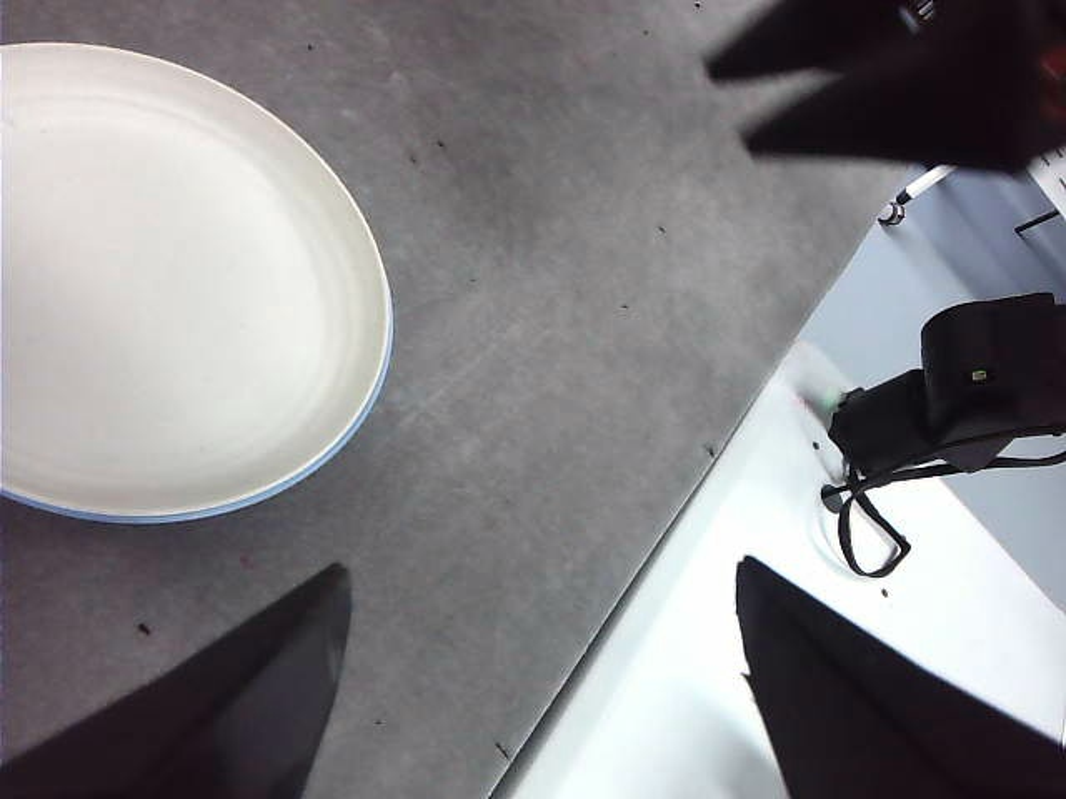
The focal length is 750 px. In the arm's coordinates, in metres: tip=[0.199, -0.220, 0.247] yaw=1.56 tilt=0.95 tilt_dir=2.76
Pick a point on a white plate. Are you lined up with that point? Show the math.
White plate: pixel (197, 340)
Spot straight below the gripper: (291, 719)
Gap right in the image ≈ -0.066 m
Gap up in the image ≈ 0.142 m
Image right, in the arm's axes = (cos(yaw), sin(yaw)) = (cos(1.56), sin(1.56)) = (0.011, 1.000)
Image up, in the arm's axes = (-sin(yaw), cos(yaw)) = (-1.000, 0.011)
Move = gap right · image right + gap up · image up = -0.066 · (0.011, 1.000) + 0.142 · (-1.000, 0.011) = (-0.143, -0.064) m
New position = tip + move = (0.199, -0.220) + (-0.143, -0.064) = (0.056, -0.284) m
Length of the move = √((-0.143)² + (-0.064)²) = 0.157 m
Lined up (within 0.02 m)? 0.157 ≥ 0.02, so no
